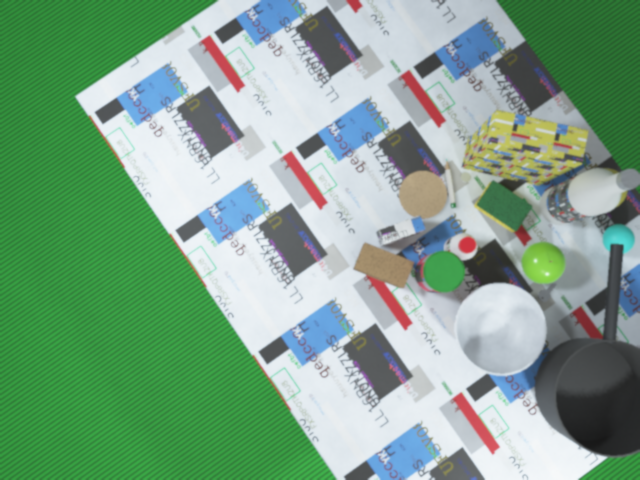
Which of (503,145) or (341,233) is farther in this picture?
(341,233)

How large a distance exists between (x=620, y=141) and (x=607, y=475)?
3.080 feet

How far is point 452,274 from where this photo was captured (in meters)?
1.191

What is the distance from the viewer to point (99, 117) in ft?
4.342

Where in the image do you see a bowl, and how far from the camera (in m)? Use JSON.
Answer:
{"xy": [500, 329], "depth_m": 1.289}

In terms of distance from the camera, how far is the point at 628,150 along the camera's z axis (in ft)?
6.400

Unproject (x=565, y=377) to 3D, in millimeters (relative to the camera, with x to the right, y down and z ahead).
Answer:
(463, 259, 1282)

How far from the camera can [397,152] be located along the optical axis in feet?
4.332

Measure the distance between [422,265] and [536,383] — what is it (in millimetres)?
322

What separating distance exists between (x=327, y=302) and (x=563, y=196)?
46.8cm

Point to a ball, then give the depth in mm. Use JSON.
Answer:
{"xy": [619, 237], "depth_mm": 1253}

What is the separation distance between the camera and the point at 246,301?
129.5 cm

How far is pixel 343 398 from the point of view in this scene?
1.280 m

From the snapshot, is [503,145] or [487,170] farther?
[487,170]

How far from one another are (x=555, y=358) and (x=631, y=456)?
0.869 metres

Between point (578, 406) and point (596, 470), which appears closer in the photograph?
point (578, 406)

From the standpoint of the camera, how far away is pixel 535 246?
125.2cm

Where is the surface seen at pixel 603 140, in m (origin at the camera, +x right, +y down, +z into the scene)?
(0.815, -0.286, 1.953)

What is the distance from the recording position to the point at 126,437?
1.876 m
